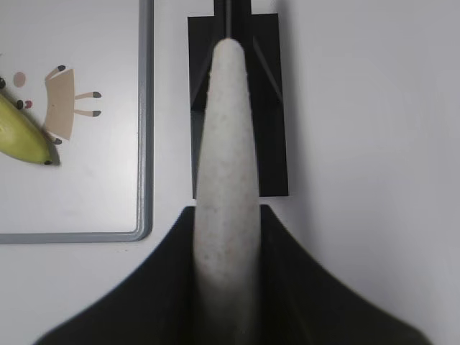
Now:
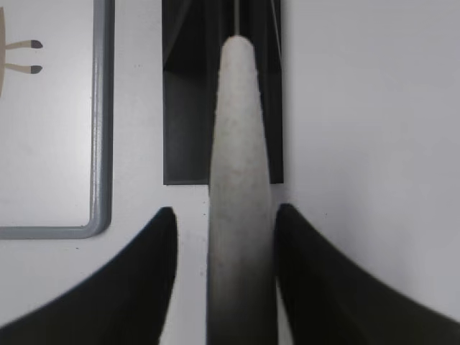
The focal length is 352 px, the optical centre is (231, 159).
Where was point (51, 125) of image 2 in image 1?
[107, 154]
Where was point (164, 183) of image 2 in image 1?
[193, 197]
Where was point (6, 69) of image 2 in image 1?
[74, 114]
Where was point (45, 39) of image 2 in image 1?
[103, 90]
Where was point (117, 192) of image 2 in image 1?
[156, 205]
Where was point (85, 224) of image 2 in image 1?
[132, 230]
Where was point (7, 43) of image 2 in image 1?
[76, 95]
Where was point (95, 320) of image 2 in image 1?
on the gripper
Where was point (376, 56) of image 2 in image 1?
[361, 91]
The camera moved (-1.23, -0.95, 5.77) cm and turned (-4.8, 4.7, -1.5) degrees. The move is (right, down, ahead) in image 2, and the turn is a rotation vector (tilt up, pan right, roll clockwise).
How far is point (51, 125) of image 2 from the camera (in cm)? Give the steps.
In image 1: (107, 154)
Lens distortion: small
Corrected for the turn = (107, 154) rotated by (4.8, -4.7, 1.5) degrees = (73, 120)
Parallax in x = 73 − 51 = 22 px
Pixels from centre = 73 − 231 = -158 px
Depth = (focal length × move right − pixels from centre × move ahead) ÷ parallax = (352 × (-1.23) − (-158) × 5.77) ÷ 22 = (-432.96 − (-911.66)) ÷ 22 = 478.7 ÷ 22 = 21.8 cm
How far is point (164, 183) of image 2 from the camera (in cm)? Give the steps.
In image 1: (193, 197)
Lens distortion: small
Corrected for the turn = (193, 197) rotated by (4.8, -4.7, 1.5) degrees = (163, 166)
Parallax in y = 166 − 183 = -17 px
Pixels from centre = 166 − 159 = 7 px
Depth = (focal length × move down − pixels from centre × move ahead) ÷ parallax = (352 × (-0.95) − 7 × 5.77) ÷ (-17) = (-334.4 − 40.39) ÷ (-17) = -374.79 ÷ (-17) = 22.0 cm
